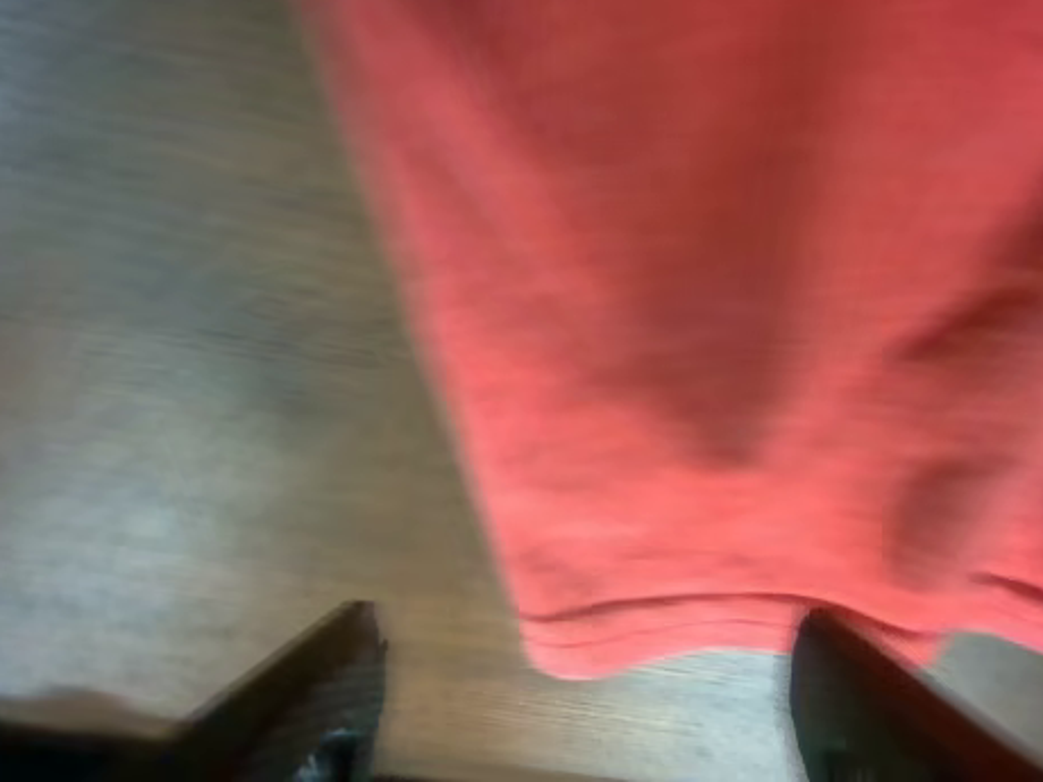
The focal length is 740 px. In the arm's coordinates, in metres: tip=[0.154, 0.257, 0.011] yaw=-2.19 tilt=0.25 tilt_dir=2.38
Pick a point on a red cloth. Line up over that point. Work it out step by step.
Red cloth: at (851, 227)
Spot straight below the gripper: (590, 514)
Error right in the picture ≈ 0.028 m
Error up in the picture ≈ 0.048 m
Picture right, in the arm's axes = (cos(yaw), sin(yaw)) = (cos(-2.19), sin(-2.19)) = (-0.580, -0.814)
Picture up, in the arm's axes = (-sin(yaw), cos(yaw)) = (0.814, -0.580)
Move = error right × picture right + error up × picture up = 0.028 × (-0.580, -0.814) + 0.048 × (0.814, -0.580) = (0.023, -0.051) m
Goal = tip + move = (0.154, 0.257) + (0.023, -0.051) = (0.177, 0.206) m
Distance to move = √(0.023² + (-0.051)²) = 0.056 m
Lined up before the move (within 0.02 m)? 0.056 ≥ 0.02, so no
